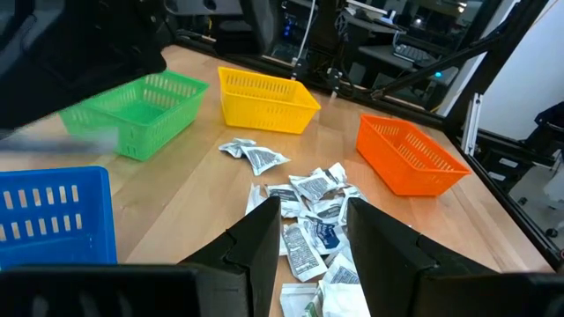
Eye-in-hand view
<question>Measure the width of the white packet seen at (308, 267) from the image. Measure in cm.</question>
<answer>about 2.5 centimeters</answer>
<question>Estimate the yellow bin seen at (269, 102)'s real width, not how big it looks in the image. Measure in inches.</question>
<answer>about 5.7 inches</answer>
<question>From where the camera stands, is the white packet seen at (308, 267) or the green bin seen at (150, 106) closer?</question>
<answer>the white packet</answer>
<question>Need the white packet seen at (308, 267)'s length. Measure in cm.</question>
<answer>about 5.2 centimeters</answer>
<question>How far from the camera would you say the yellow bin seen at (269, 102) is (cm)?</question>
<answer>about 41.0 centimeters</answer>
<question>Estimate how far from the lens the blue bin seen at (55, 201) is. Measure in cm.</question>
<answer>about 19.7 centimeters</answer>
